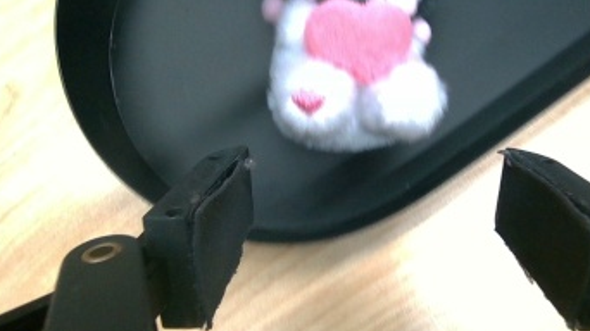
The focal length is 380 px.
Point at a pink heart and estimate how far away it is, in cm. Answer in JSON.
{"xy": [359, 33], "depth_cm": 11.0}
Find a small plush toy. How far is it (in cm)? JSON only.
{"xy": [359, 90], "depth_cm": 11.1}
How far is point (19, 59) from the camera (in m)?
0.153
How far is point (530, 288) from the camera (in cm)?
15.1
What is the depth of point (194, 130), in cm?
15.1
